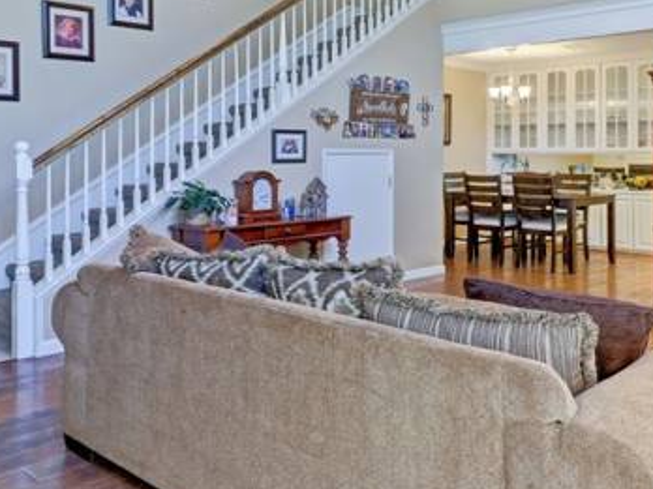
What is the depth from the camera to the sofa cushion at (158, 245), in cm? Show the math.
Opposite edges: (128, 230), (196, 254)
Actual size across the line of sight ≈ 27.9 cm
Size in the image = √((196 − 128)² + (254 − 230)²) = 72 px
Focal length ≈ 730 px
Depth = focal length × actual size / size in the image = 730 × 27.9 / 72 = 282.9 cm
